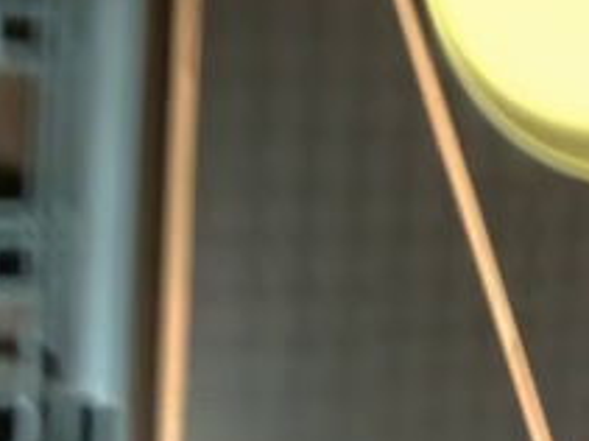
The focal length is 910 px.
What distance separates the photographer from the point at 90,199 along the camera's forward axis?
190mm

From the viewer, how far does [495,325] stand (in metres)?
0.337

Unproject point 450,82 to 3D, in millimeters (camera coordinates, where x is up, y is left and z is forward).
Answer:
(49, -55, 314)

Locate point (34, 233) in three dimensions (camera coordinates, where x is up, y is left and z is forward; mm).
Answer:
(-3, 74, 269)

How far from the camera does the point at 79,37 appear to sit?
0.222 meters

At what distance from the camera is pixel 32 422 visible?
28.2 cm

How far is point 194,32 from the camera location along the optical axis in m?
0.284

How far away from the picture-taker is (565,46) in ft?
1.049

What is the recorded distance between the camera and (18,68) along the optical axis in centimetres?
26.6

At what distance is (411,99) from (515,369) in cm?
11.2

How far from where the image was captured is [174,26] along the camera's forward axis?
28.0 cm

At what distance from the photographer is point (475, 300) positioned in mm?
332

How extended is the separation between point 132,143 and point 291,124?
11.4 centimetres

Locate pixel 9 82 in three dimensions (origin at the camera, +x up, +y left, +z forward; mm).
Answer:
(40, 81, 267)
